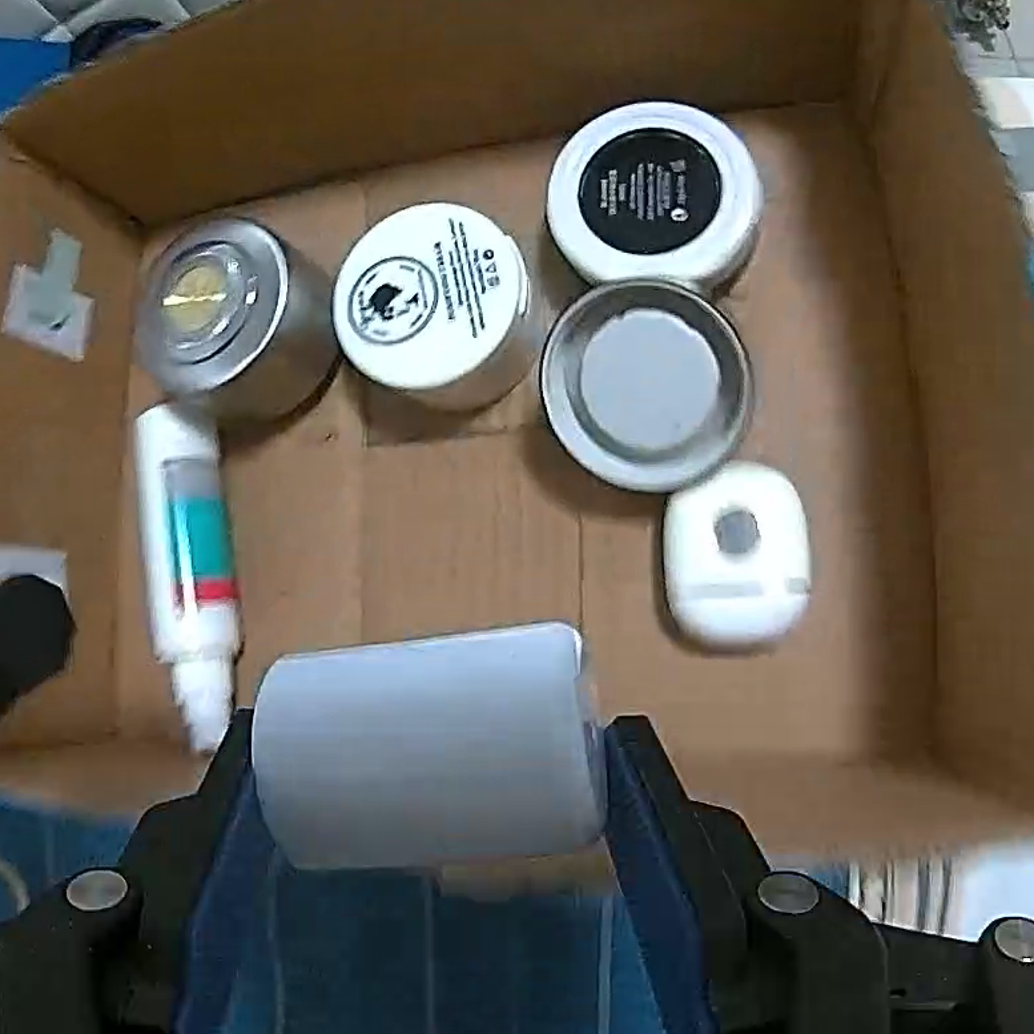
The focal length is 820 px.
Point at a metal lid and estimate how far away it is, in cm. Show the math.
Location: (648, 397)
Edge pixels: (542, 387), (752, 387)
Apparent size = 752 - 542 = 210 px
Physical size: about 6.3 cm
Distance from the camera = focal length * physical size / apparent size = 820 * 6.3 / 210 = 24.6 cm
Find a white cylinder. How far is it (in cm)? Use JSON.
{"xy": [434, 294], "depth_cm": 26.2}
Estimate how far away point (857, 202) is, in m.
0.246
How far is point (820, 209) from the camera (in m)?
0.251
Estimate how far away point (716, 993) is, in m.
0.061
